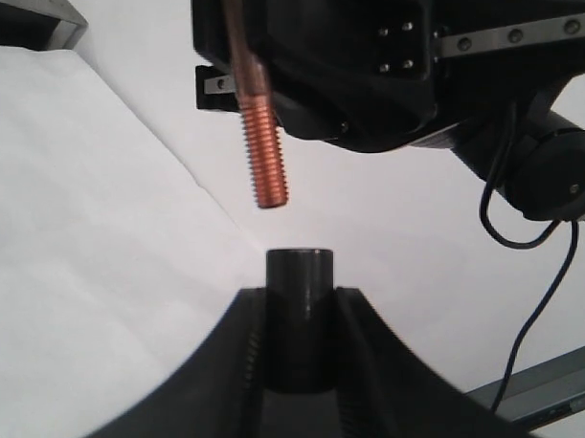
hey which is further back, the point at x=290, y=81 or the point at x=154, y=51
the point at x=154, y=51

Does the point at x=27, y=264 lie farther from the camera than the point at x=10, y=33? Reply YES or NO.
NO

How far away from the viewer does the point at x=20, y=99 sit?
62.7cm

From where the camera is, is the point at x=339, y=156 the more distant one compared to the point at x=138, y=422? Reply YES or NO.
YES

